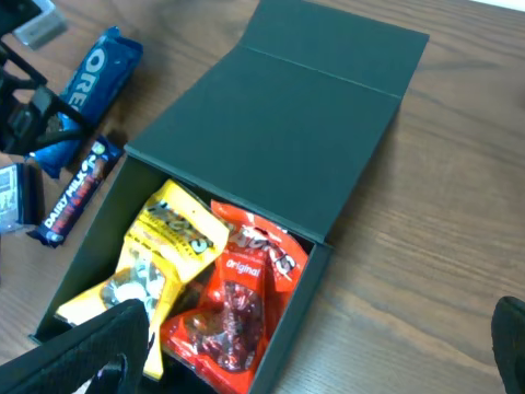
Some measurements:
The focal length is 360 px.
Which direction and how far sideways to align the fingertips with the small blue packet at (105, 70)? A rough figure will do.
24 centimeters left

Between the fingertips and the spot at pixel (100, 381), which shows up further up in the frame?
the fingertips

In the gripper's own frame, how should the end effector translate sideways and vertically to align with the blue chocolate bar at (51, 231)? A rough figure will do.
30 centimeters left; 13 centimeters down

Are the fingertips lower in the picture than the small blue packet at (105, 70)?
yes

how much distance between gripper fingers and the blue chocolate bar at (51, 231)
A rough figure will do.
~42 centimeters

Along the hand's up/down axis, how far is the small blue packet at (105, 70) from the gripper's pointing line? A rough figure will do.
3 centimeters up

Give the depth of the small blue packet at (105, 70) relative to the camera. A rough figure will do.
~40 centimeters

